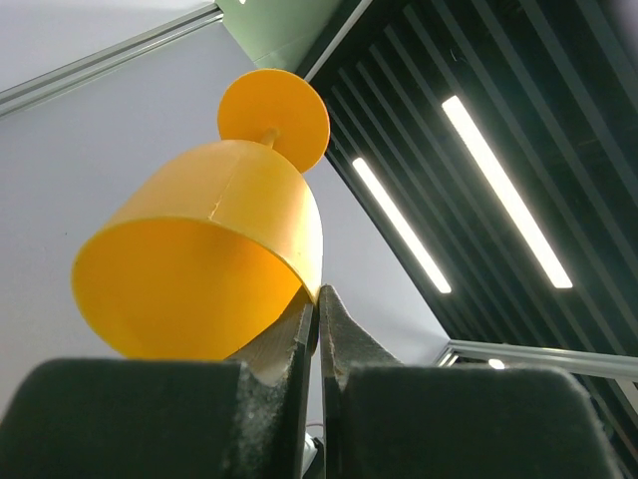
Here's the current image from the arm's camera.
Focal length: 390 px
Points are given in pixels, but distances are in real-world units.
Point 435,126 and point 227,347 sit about 2.20 m from each other.
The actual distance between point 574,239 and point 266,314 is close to 2.14 m.
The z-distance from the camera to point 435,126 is 2.15 m.
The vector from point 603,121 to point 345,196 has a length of 1.26 m.
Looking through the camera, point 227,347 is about 0.17 m away.
